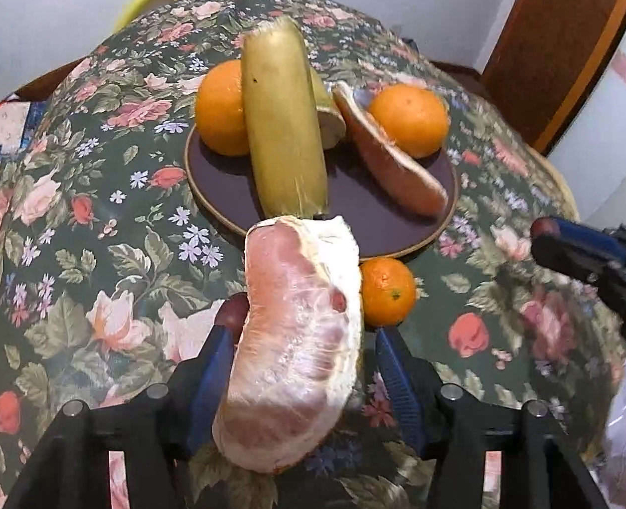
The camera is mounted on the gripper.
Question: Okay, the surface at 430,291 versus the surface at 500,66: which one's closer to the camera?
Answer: The surface at 430,291.

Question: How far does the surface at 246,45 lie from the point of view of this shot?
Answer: 12.8 cm.

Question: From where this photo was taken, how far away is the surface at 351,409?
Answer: 12.3 cm.

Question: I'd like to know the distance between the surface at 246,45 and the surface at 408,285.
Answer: 14.5 cm.

